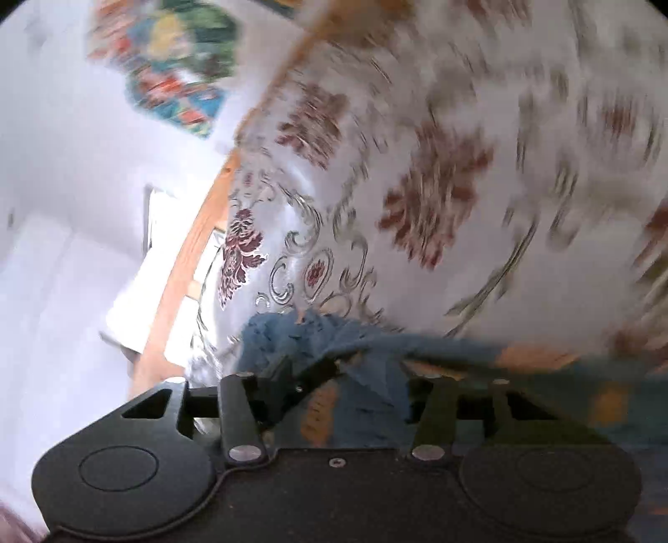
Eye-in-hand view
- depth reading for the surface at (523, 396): 7.4 centimetres
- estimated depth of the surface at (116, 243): 190.6 centimetres
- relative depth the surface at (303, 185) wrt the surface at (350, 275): 13.1 centimetres
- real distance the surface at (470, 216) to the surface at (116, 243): 245.6 centimetres
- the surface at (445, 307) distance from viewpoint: 23.3 centimetres
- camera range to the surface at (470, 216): 24.3 centimetres
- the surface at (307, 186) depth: 51.1 centimetres
